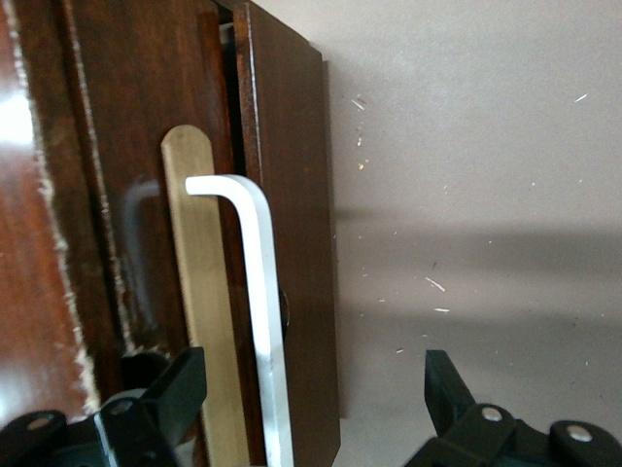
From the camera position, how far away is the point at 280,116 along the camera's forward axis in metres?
0.213

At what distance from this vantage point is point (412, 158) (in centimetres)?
26.8

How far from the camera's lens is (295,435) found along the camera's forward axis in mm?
236

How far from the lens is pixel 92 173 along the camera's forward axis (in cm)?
11.9

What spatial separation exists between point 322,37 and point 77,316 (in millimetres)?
245

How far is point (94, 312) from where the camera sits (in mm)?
121

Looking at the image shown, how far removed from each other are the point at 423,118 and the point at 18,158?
9.01 inches

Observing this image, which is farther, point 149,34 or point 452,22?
point 452,22

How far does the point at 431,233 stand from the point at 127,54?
21.7cm

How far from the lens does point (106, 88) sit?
0.403 ft

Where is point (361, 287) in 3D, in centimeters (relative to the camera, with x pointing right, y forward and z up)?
(3.8, 30.4, -4.0)

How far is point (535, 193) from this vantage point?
0.801 feet

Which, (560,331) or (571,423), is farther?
(560,331)

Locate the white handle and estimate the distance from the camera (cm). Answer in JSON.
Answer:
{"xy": [260, 322], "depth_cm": 15.9}

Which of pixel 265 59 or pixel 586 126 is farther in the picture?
pixel 586 126

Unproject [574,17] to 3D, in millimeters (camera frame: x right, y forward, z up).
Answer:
(152, 219, 128)

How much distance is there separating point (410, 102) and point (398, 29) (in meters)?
0.049

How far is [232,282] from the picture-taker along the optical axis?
0.186m
